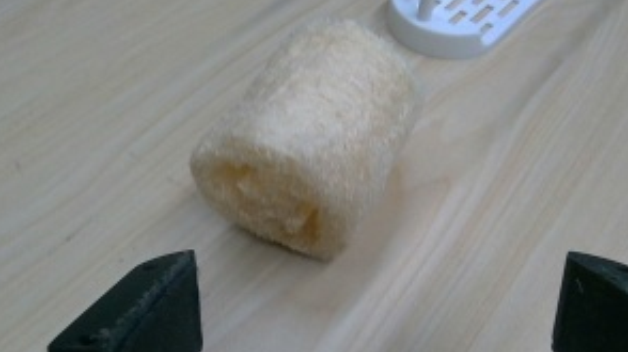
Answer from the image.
The estimated width of the pale loofah sponge is 5.8 cm.
The object referred to as the pale loofah sponge is roughly 8.6 cm long.
The image puts the pale loofah sponge at a depth of 13.9 cm.
